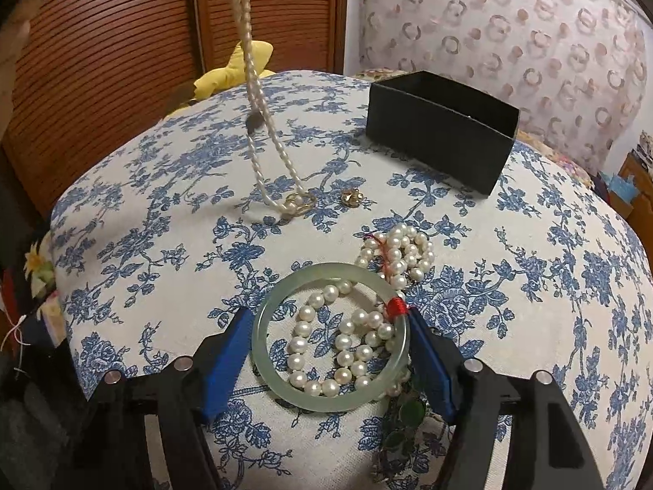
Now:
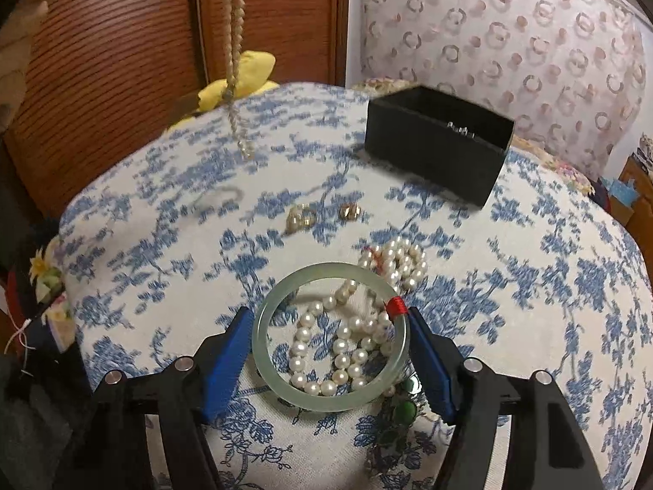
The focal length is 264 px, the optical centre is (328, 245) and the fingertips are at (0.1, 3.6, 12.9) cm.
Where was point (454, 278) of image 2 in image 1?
[462, 268]
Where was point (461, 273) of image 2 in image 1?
[469, 263]
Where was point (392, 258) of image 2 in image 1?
[397, 247]
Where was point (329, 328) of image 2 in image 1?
[330, 321]
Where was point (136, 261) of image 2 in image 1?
[126, 251]
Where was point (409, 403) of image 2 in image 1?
[418, 402]
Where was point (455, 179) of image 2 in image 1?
[460, 166]
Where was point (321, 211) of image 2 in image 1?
[320, 198]
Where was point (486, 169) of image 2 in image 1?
[492, 156]
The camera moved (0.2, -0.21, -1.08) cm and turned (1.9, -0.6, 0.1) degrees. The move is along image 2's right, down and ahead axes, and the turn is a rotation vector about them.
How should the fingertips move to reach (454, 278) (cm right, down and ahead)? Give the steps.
In image 1: (462, 268)
Lens distortion: too large to triangulate
Depth by eye ≈ 15.5 cm
Right of the camera ≈ 8.1 cm
Down from the camera ≈ 2.1 cm
From the fingertips = (right, down, depth) − fingertips = (8.1, 2.1, 15.5) − (0.1, 3.6, 12.9) = (8.0, -1.5, 2.6) cm
Is that point where the fingertips would close? no
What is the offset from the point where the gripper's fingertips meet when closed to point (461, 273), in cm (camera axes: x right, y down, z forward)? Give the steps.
In image 1: (469, 263)
Lens distortion: too large to triangulate
Depth by eye ≈ 15.7 cm
Right of the camera ≈ 8.8 cm
Down from the camera ≈ 1.8 cm
From the fingertips = (right, down, depth) − fingertips = (8.8, 1.8, 15.7) − (0.1, 3.6, 12.9) = (8.7, -1.8, 2.8) cm
Is that point where the fingertips would close? no
